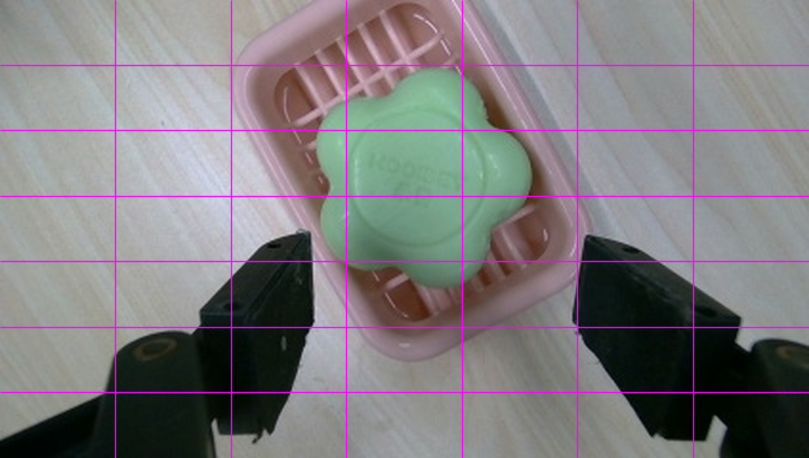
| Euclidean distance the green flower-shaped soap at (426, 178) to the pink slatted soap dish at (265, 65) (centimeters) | 7.1 |
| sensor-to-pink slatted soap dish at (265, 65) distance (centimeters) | 13.9 |
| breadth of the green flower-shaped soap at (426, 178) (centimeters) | 6.2 |
